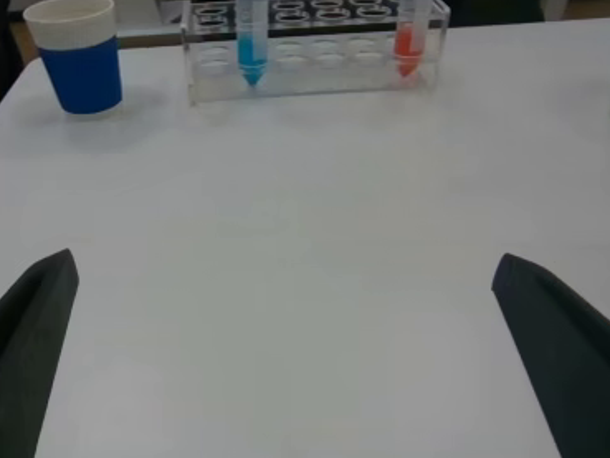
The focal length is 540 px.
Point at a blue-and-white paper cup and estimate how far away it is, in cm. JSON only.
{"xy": [71, 22], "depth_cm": 43.4}
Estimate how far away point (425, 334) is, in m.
0.291
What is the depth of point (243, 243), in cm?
35.5
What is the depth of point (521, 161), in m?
0.413
